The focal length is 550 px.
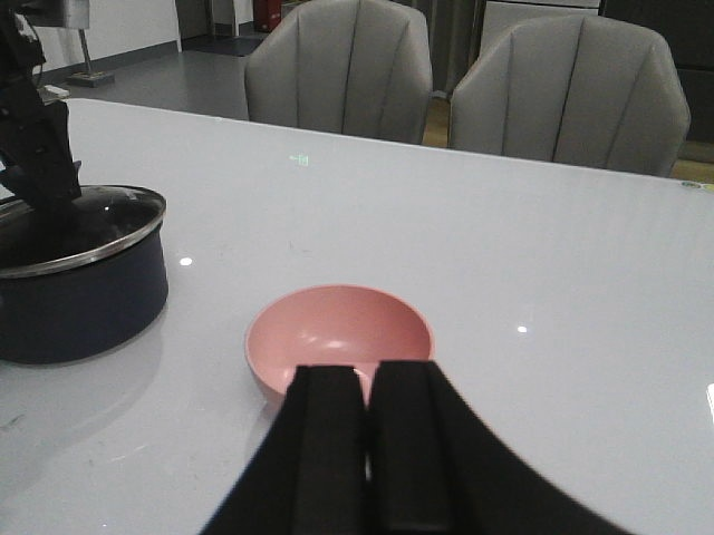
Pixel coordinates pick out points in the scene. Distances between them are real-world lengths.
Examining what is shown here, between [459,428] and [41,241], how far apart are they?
418 millimetres

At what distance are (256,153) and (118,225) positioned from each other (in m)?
0.445

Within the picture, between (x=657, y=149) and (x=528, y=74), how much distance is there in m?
0.319

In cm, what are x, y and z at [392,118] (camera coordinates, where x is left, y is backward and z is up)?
(-9.4, -134.0, 33.2)

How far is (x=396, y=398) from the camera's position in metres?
0.102

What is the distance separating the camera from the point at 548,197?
75.4cm

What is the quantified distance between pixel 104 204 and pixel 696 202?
734 mm

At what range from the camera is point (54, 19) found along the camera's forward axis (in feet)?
1.330

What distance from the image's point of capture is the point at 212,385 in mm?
428

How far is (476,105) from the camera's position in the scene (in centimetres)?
121.9

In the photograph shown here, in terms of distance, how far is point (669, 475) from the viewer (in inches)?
14.58

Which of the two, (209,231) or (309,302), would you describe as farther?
(209,231)

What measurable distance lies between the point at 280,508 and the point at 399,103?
1.303 m

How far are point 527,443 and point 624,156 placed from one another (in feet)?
3.163

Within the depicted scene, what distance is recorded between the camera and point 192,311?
508mm

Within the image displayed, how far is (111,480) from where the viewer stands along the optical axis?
13.90 inches

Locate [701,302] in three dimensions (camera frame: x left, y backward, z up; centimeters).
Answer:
(-34.4, -54.8, -4.7)

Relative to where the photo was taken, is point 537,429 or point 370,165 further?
point 370,165

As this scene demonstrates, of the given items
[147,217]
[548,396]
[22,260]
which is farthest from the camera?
[147,217]

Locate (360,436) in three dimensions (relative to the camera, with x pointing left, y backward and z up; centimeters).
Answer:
(-0.1, -9.1, -3.0)

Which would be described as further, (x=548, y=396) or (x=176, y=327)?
(x=176, y=327)

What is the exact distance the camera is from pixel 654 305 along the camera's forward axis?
542 millimetres

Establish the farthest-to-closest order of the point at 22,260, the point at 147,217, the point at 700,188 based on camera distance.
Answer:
the point at 700,188, the point at 147,217, the point at 22,260
